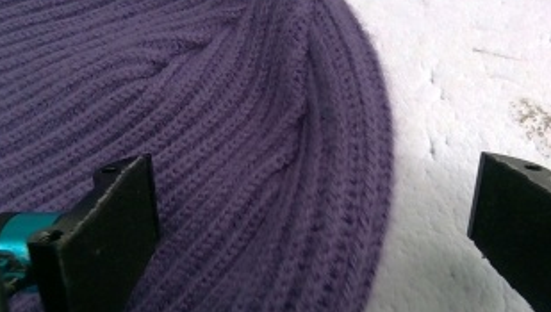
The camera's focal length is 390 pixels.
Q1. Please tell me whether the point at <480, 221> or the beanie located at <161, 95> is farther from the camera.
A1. The beanie located at <161, 95>.

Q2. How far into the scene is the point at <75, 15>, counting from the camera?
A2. Roughly 15.2 centimeters.

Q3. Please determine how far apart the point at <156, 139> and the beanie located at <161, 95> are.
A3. Roughly 1.6 centimeters.

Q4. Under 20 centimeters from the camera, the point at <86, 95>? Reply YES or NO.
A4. YES.

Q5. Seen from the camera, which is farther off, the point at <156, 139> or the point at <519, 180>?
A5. The point at <156, 139>.

